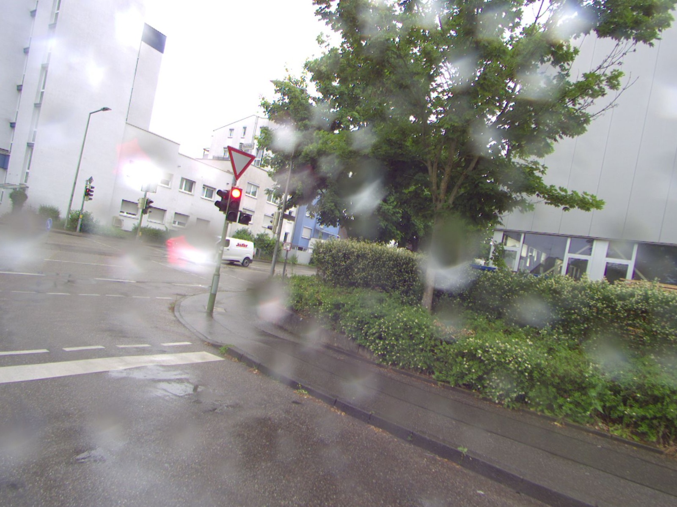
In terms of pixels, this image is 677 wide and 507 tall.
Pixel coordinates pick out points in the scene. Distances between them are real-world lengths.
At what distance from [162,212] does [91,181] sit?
9538 mm

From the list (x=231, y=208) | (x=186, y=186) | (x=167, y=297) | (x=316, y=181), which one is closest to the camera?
(x=167, y=297)

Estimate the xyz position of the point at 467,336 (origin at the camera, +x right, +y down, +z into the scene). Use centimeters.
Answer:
(198, 124, 646)

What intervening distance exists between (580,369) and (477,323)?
2069 mm

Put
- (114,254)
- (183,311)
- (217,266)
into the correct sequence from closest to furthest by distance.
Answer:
(183,311)
(114,254)
(217,266)

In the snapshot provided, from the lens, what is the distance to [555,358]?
245 inches

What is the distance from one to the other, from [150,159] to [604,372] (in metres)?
38.2

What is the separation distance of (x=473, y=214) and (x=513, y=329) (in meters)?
2.48

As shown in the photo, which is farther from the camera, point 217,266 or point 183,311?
point 217,266

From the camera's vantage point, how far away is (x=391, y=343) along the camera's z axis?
6841mm

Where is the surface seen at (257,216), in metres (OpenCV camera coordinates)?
(-9.12, -4.02, 46.97)

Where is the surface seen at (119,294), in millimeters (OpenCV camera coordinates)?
(-6021, 1085, 11282)

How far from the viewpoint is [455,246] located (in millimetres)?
24627

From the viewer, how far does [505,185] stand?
7.66 meters

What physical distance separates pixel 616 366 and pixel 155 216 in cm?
3848

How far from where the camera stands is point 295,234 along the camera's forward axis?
2147 inches

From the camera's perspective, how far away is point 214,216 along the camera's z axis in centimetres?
4316

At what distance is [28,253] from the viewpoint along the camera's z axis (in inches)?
636

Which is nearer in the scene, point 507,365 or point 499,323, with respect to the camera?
point 507,365

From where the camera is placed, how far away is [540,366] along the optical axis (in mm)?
5358

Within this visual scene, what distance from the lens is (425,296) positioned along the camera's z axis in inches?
328

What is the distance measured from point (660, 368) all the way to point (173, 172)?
3922 cm

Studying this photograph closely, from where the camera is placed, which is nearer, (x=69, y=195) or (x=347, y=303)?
(x=347, y=303)
